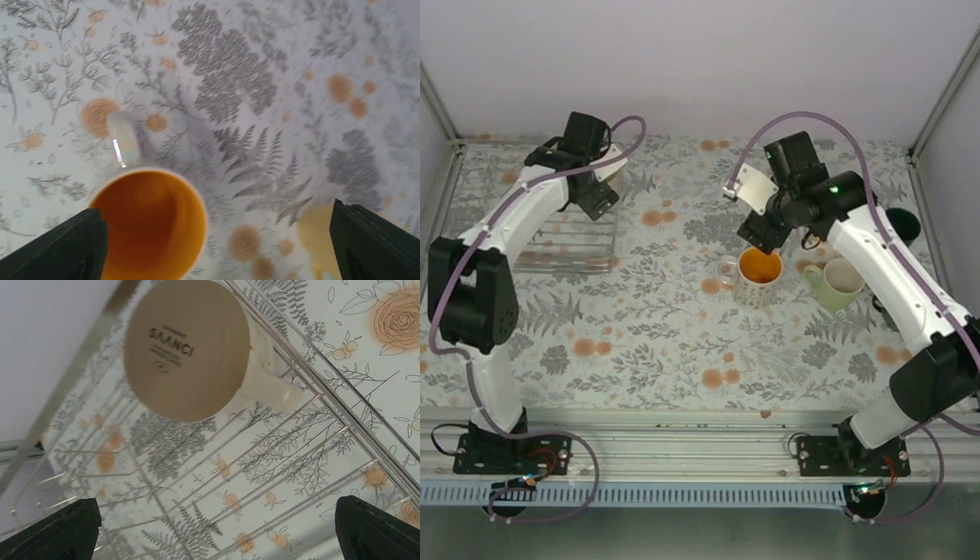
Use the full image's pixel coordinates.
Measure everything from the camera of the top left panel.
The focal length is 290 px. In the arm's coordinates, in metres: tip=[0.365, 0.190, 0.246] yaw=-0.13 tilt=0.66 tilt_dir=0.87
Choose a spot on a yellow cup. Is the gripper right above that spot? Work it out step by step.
Yellow cup: pixel (317, 232)
Spot straight below the gripper: (145, 173)
Gap right in the picture ≈ 0.181 m
Gap up in the picture ≈ -0.069 m
Picture right, in the arm's axes = (cos(yaw), sin(yaw)) = (cos(-0.13), sin(-0.13)) = (0.992, -0.130)
Picture up, in the arm's axes = (-sin(yaw), cos(yaw)) = (0.130, 0.992)
Move = gap right · picture right + gap up · picture up = 0.181 · (0.992, -0.130) + (-0.069) · (0.130, 0.992) = (0.171, -0.092) m
Goal = tip + move = (0.365, 0.190) + (0.171, -0.092) = (0.536, 0.098) m
Length of the move = √(0.171² + (-0.092)²) = 0.194 m
Lined up (within 0.02 m)? 0.194 ≥ 0.02, so no
